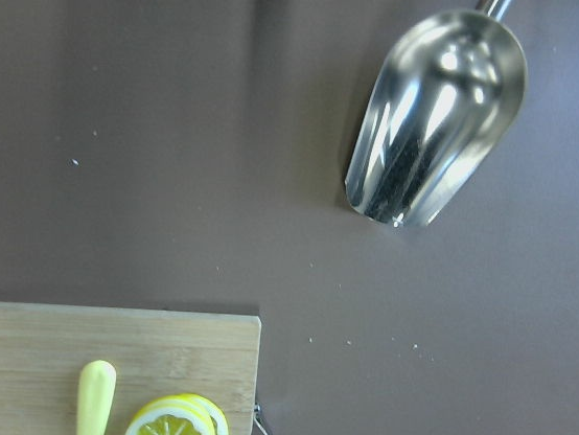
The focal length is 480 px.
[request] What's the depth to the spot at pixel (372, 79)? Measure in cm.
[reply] approx. 34.9 cm
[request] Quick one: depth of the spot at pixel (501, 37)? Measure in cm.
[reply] approx. 31.4 cm
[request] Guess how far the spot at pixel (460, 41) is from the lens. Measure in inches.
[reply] approx. 12.7 in
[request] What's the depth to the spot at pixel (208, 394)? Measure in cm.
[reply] approx. 32.9 cm
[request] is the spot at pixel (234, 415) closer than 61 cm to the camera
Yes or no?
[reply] yes
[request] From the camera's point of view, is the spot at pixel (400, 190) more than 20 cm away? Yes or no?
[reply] yes
